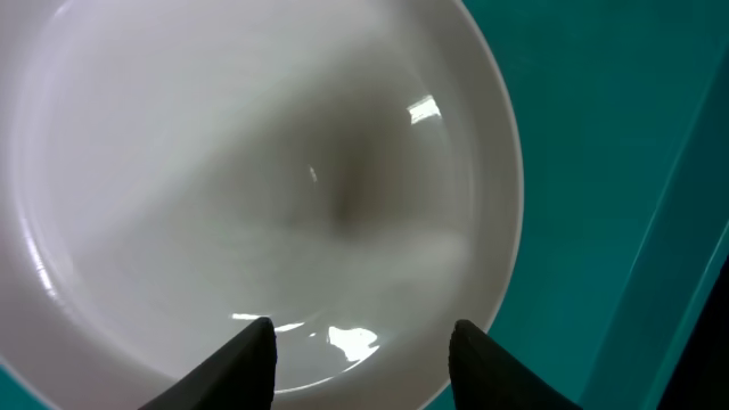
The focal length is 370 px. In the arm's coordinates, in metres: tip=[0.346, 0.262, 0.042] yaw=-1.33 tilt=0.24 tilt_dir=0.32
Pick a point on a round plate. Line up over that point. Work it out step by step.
Round plate: pixel (262, 170)
Where the gripper would land: (363, 277)
Gap right in the image ~ -0.036 m
Gap up in the image ~ 0.039 m
Image right, in the arm's axes = (cos(yaw), sin(yaw)) = (cos(-1.33), sin(-1.33)) = (0.238, -0.971)
Image up, in the arm's axes = (-sin(yaw), cos(yaw)) = (0.971, 0.238)
Move = gap right * image right + gap up * image up = -0.036 * (0.238, -0.971) + 0.039 * (0.971, 0.238) = (0.029, 0.044) m
New position = tip + move = (0.346, 0.262) + (0.029, 0.044) = (0.375, 0.306) m
Length of the move = sqrt(0.029**2 + 0.044**2) = 0.053 m
Lined up before moving (within 0.02 m)? 0.053 >= 0.02, so no
